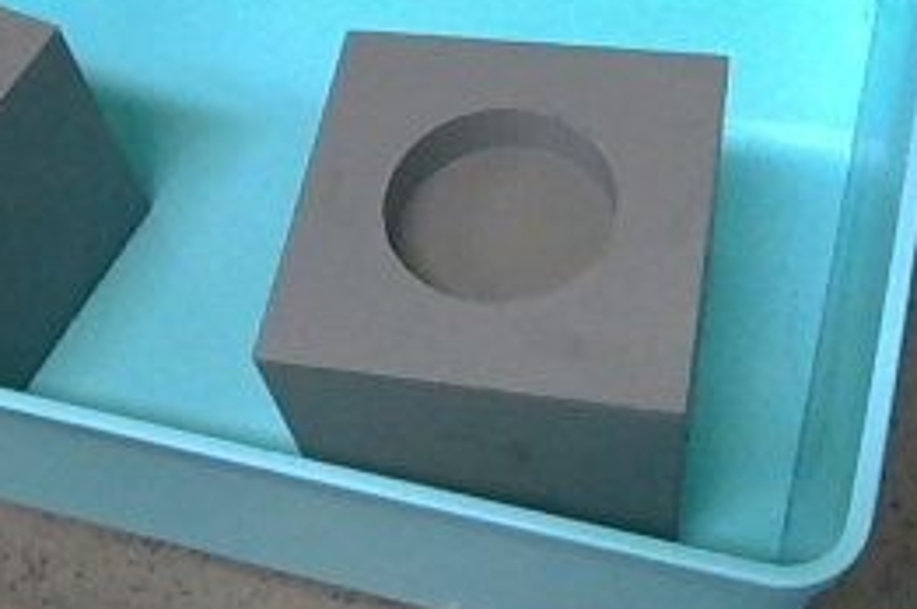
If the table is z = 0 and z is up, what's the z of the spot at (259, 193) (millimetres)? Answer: 0
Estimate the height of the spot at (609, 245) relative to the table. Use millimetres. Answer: 74
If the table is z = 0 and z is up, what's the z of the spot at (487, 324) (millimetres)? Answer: 83
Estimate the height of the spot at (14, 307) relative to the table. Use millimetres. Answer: 30
